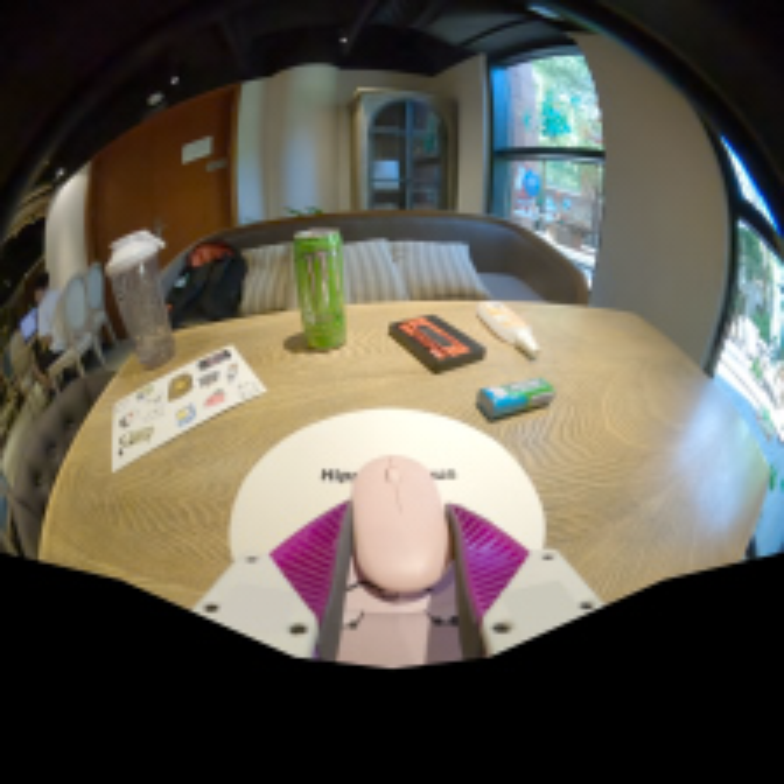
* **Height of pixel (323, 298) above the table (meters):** 0.07
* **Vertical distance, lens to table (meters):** 0.20
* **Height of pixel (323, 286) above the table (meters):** 0.09
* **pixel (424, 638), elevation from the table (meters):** 0.02
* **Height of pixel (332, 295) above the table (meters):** 0.07
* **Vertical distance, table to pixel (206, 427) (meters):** 0.00
